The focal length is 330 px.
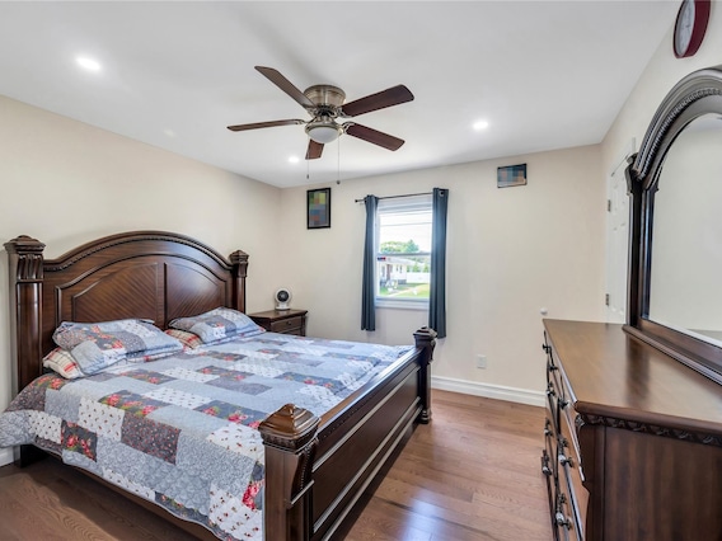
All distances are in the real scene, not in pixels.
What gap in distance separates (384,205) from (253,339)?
7.18ft

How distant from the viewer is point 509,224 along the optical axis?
3539mm

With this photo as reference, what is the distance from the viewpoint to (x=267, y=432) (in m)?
1.21

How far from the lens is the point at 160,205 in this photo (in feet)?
10.5

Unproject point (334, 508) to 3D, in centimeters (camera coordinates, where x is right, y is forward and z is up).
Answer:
(-13, 162, -116)

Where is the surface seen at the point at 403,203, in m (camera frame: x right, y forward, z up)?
(0.50, 4.05, 0.80)

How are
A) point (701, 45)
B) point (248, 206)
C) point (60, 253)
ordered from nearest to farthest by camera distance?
point (701, 45) → point (60, 253) → point (248, 206)

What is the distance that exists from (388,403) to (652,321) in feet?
4.92

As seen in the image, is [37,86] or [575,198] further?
[575,198]

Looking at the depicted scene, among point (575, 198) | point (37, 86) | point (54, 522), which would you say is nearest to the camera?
point (54, 522)

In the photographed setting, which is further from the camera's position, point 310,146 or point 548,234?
point 548,234

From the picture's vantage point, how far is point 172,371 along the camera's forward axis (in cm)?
224

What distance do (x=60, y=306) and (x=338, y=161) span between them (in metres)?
2.75

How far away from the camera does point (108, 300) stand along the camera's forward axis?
106 inches

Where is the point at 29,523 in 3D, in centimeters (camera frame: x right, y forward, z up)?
(-175, 168, -134)

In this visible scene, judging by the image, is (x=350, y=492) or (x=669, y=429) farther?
(x=350, y=492)

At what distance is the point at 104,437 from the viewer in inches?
66.8

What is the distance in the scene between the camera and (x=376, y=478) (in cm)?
218

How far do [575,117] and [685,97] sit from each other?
1532mm

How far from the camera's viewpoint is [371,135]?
7.33 ft

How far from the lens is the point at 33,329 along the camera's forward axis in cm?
219

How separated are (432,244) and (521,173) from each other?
1.12 metres

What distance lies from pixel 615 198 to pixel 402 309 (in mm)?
2265
